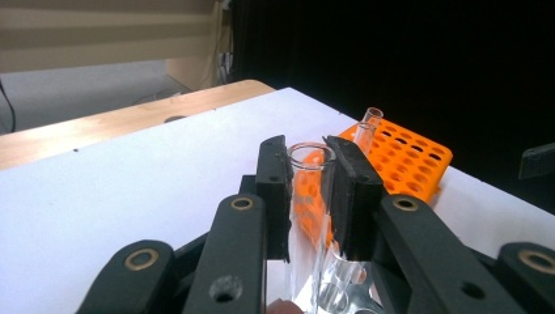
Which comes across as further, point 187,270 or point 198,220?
point 198,220

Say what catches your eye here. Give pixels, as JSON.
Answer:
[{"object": "glass tube", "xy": [308, 190]}]

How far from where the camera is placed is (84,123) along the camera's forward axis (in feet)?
1.301

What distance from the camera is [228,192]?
1.014 feet

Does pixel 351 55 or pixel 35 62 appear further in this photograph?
pixel 35 62

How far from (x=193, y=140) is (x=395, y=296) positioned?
344mm

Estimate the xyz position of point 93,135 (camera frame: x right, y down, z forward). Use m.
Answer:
(-0.248, -0.029, 0.381)

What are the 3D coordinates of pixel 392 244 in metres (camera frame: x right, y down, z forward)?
(0.027, 0.020, 0.066)

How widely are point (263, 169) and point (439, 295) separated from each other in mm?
54

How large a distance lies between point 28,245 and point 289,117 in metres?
0.367

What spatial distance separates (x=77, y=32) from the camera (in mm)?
1285

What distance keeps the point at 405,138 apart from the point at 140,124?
378 mm

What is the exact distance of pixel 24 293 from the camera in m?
0.194

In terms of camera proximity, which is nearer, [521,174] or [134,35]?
[521,174]

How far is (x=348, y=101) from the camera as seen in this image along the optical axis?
117.4cm

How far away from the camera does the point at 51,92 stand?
1591mm

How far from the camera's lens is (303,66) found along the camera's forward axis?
1.296m

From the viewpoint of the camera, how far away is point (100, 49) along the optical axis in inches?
54.82
